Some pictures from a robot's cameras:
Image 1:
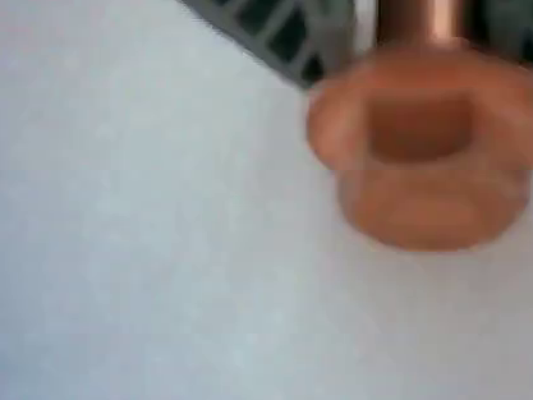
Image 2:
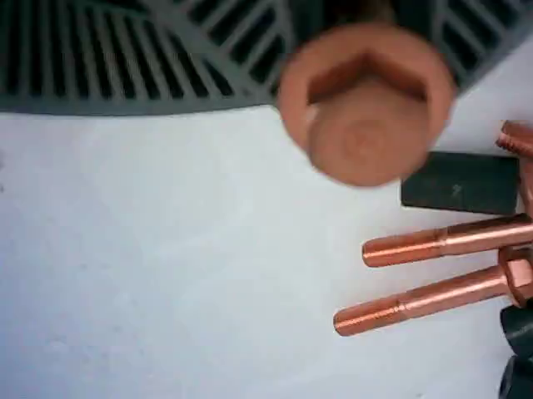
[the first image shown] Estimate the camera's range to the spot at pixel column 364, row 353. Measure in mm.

Depth: 149 mm.

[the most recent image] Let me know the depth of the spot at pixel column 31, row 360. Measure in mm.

I'd estimate 188 mm.

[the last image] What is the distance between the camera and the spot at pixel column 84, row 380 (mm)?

I'd say 190 mm.

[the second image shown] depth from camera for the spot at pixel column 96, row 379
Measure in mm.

That's 191 mm.

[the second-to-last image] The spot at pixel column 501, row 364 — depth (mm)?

The camera is 148 mm from the spot at pixel column 501, row 364.

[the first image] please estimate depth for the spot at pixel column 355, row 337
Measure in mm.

Roughly 147 mm.

